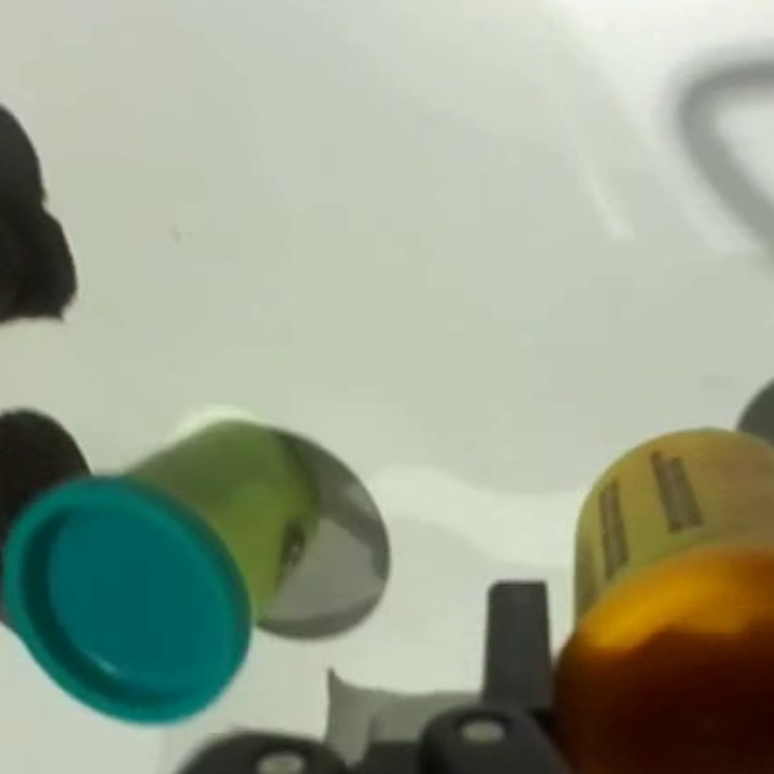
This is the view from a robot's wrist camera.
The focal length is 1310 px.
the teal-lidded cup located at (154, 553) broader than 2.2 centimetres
yes
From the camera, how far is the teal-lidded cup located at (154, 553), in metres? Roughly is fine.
Maybe 0.25 metres.
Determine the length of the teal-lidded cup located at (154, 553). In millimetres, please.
65 millimetres end to end.
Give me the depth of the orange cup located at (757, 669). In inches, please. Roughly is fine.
About 6 inches from the camera.
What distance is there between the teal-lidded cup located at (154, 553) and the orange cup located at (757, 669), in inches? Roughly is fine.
roughly 6 inches
